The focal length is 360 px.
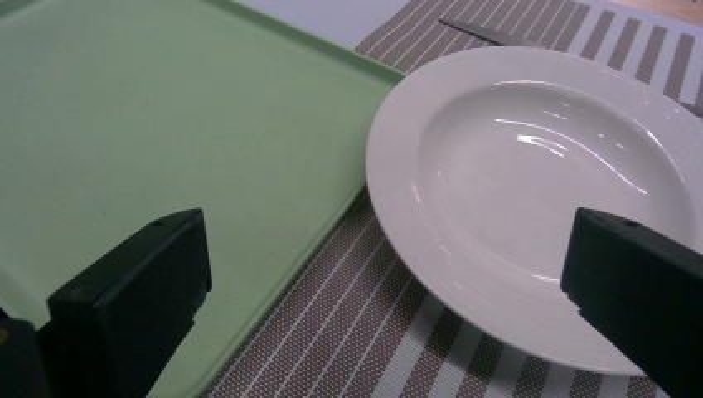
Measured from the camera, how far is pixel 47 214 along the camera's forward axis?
0.218 metres

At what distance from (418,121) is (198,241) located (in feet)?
0.562

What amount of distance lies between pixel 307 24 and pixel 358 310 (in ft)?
0.857

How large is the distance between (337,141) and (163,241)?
0.619 ft

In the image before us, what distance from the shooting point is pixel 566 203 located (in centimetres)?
22.2

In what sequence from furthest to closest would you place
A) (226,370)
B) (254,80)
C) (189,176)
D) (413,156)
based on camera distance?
(254,80) > (189,176) > (413,156) > (226,370)

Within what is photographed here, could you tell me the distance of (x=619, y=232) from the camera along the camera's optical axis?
76 mm

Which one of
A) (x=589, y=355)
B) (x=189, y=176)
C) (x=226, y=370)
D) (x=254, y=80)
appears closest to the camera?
(x=589, y=355)

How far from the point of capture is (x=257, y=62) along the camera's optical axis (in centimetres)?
29.7

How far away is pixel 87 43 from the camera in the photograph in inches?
12.12

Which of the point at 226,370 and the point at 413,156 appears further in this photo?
the point at 413,156

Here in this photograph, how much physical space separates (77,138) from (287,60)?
0.164 meters

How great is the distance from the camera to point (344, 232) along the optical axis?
215 millimetres

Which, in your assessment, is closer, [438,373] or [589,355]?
[589,355]

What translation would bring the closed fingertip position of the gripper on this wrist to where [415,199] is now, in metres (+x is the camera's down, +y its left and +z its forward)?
(-0.006, -0.026, 0.083)

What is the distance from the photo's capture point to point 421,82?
24.0 centimetres

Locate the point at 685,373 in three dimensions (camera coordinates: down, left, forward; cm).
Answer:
(3.1, -5.9, 6.4)

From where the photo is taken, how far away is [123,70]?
0.290 m

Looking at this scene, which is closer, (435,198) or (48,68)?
(435,198)

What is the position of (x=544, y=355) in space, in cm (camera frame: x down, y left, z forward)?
(6.5, -8.0, 14.8)

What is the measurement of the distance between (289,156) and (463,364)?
0.162 metres

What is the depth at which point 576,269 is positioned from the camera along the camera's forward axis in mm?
87

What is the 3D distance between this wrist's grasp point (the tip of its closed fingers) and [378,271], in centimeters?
9.7

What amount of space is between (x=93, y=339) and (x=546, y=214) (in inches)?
8.92

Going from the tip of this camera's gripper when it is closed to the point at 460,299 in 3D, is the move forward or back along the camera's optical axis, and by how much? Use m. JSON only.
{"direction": "forward", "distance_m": 0.050}

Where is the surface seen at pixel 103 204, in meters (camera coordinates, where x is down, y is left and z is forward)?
(0.004, 0.154, 0.223)

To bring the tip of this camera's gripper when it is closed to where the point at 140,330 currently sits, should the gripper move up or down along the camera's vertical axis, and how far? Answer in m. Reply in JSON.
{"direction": "down", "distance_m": 0.017}
